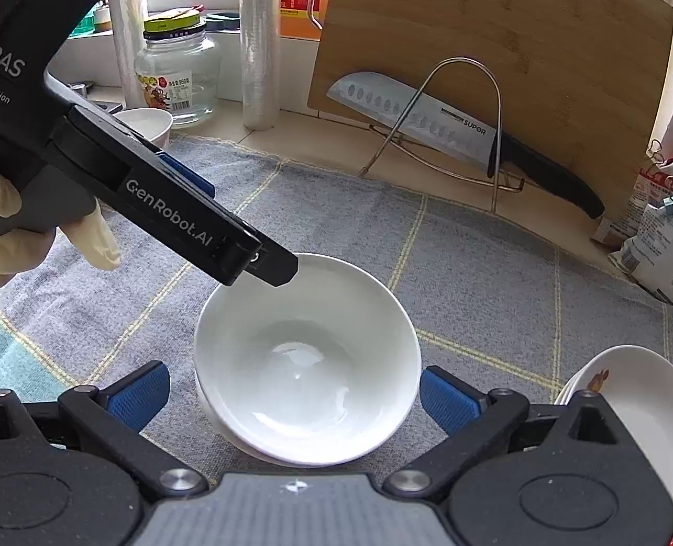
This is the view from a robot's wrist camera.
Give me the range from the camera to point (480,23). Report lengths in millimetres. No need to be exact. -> 297 millimeters
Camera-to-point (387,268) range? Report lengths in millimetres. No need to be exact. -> 315 millimeters
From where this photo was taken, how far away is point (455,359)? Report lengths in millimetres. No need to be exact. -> 264 millimeters
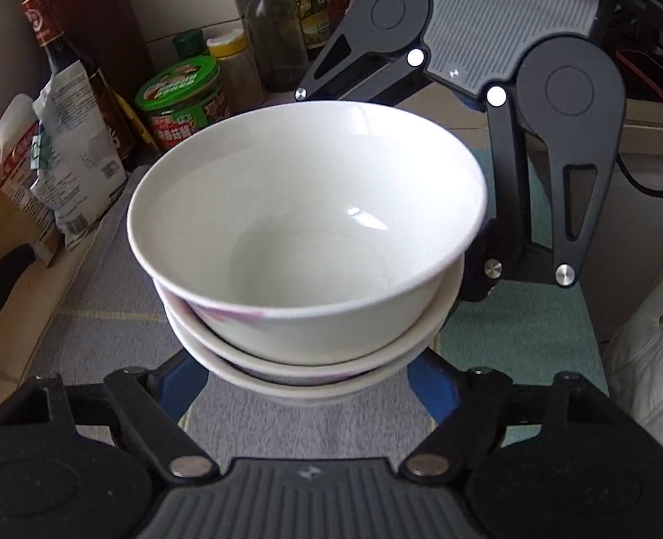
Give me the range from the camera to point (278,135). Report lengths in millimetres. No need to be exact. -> 152 millimeters
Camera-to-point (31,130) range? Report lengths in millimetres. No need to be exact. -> 329 millimeters
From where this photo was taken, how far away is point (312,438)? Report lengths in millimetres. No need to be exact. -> 220 millimeters
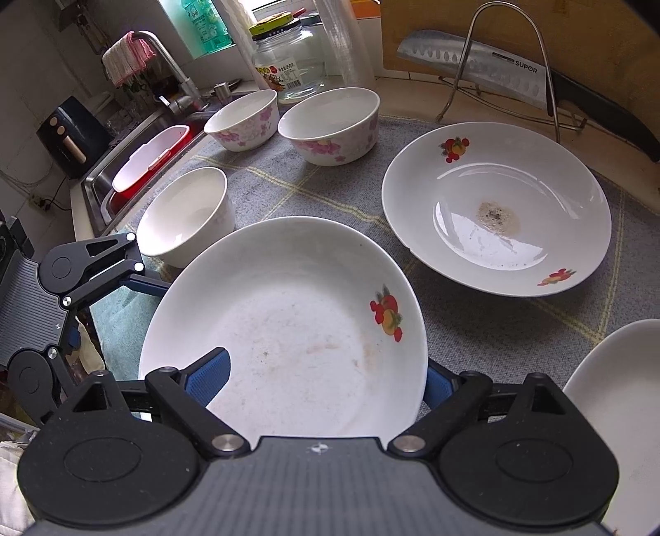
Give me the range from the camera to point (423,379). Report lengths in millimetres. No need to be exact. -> 111 millimeters
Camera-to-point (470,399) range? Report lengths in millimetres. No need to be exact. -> 72 millimeters
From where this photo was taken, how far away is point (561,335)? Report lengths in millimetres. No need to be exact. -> 153 millimeters
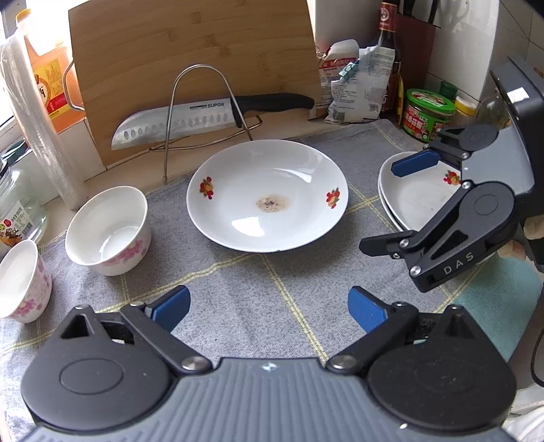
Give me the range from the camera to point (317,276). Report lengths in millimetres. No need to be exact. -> 237 millimeters
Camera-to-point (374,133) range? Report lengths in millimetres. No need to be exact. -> 395 millimeters
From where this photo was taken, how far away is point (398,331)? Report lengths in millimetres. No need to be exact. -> 72 millimeters
